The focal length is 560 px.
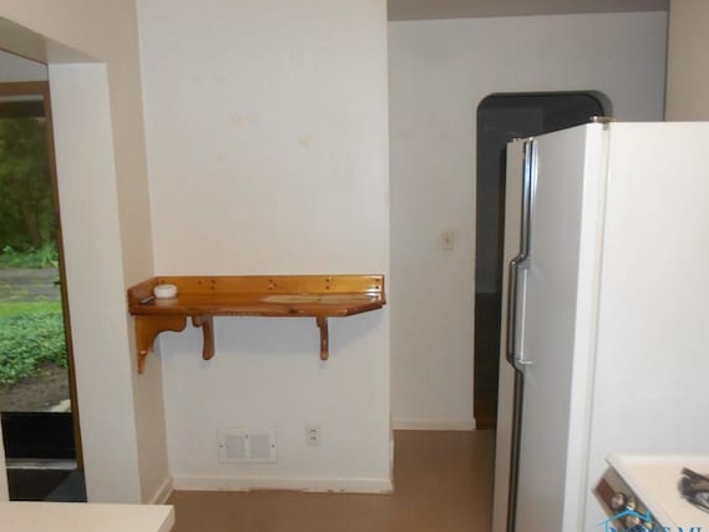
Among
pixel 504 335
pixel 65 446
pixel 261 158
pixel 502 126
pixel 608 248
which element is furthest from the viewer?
pixel 502 126

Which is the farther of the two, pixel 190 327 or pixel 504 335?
pixel 190 327

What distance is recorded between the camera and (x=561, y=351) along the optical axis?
1.52 metres

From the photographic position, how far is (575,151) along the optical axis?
1.43 m

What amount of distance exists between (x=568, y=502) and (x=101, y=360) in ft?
6.03

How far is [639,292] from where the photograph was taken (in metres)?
1.42

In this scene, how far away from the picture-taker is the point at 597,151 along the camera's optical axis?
137 centimetres

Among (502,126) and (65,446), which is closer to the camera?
(65,446)

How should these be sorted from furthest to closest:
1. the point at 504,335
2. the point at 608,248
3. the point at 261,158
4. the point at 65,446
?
the point at 65,446, the point at 261,158, the point at 504,335, the point at 608,248

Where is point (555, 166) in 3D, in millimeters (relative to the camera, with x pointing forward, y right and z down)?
(1572, 559, -278)

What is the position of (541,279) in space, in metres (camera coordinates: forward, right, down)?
(1.68, 0.56, 0.04)

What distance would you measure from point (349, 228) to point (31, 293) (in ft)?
5.94

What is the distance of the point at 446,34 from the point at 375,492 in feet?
7.88

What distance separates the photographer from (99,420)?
2355mm

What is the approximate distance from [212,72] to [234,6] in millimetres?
294

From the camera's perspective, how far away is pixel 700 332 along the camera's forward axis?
55.9 inches

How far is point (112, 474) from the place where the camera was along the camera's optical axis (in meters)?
2.38

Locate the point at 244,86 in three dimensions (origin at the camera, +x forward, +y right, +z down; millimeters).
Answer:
(2440, -484, -790)

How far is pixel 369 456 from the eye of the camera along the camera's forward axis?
268 centimetres

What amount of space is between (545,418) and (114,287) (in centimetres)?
170

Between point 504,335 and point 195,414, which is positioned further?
point 195,414

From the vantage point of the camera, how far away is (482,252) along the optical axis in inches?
181

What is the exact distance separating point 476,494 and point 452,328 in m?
0.93
